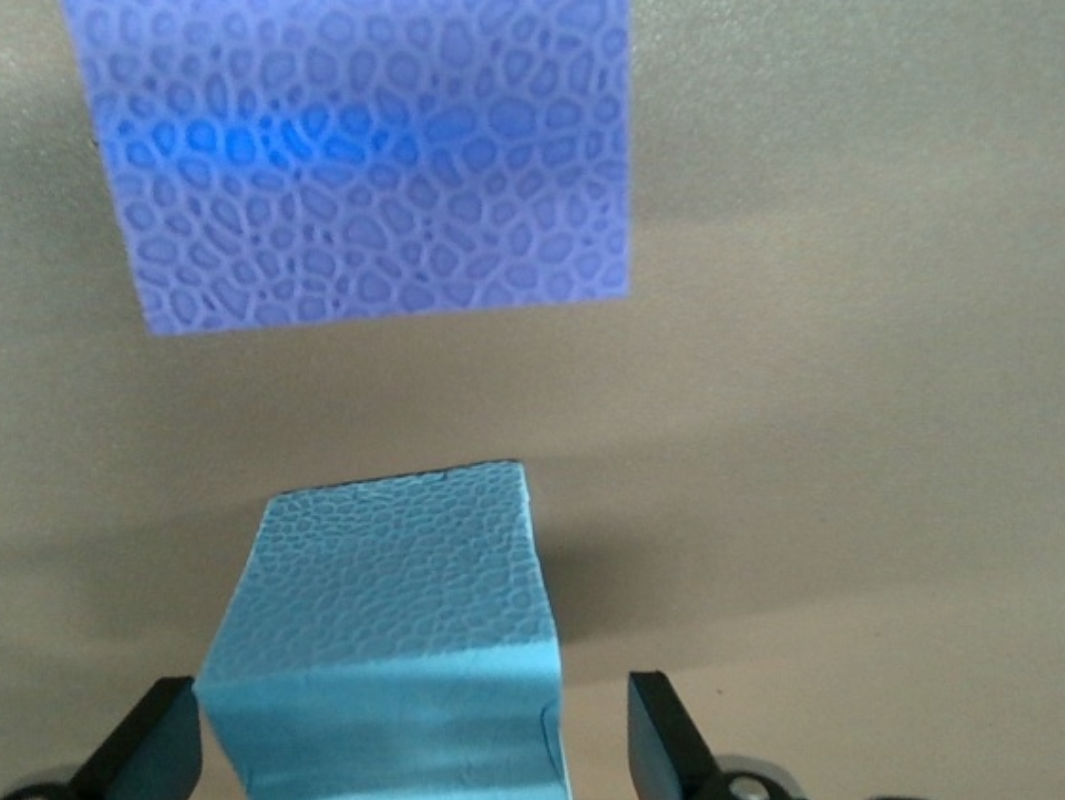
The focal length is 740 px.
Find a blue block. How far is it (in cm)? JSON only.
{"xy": [400, 708], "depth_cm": 11.6}
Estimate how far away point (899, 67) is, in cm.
13.4
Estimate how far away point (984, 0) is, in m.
0.129
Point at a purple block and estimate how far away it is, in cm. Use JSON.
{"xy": [355, 137], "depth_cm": 8.0}
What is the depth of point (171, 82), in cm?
7.8
